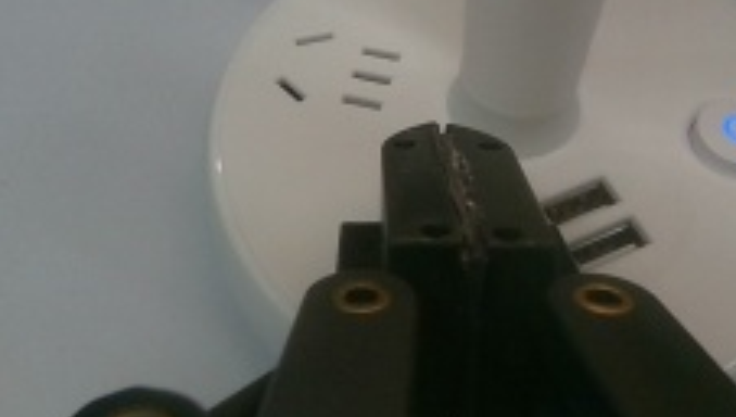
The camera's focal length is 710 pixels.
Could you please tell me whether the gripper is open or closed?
The gripper is closed.

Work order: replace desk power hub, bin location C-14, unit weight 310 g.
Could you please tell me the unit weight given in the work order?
The unit weight is 310 g.

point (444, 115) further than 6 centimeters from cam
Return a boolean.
true

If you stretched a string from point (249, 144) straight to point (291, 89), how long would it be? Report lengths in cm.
about 1.4 centimeters

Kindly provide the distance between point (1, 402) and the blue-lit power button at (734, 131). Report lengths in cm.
about 14.4 centimeters

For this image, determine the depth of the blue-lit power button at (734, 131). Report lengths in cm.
about 12.4 centimeters

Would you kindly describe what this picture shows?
A black gripper is held over a round white base with power outlet slots, two USB ports, an upright white post and a button glowing blue, all on a plain greyish surface.

